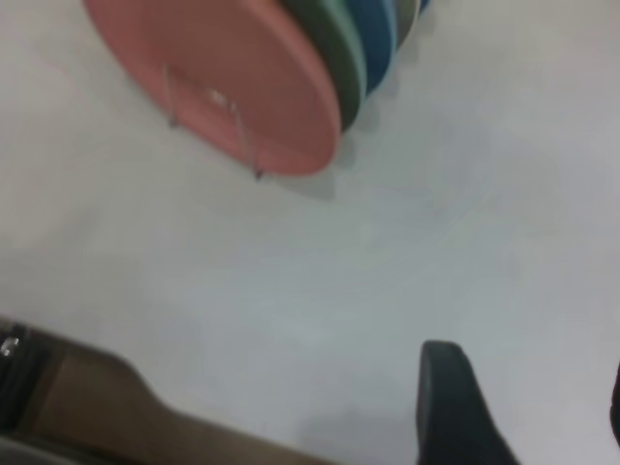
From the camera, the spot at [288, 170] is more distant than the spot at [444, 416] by 0.37 metres.
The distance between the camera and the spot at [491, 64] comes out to 0.53 metres.
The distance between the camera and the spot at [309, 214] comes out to 0.48 metres.
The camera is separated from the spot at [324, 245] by 0.48 metres.
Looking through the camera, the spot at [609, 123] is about 0.52 metres away.
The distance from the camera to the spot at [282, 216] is 0.48 metres.
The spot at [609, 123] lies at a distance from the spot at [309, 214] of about 0.28 metres.
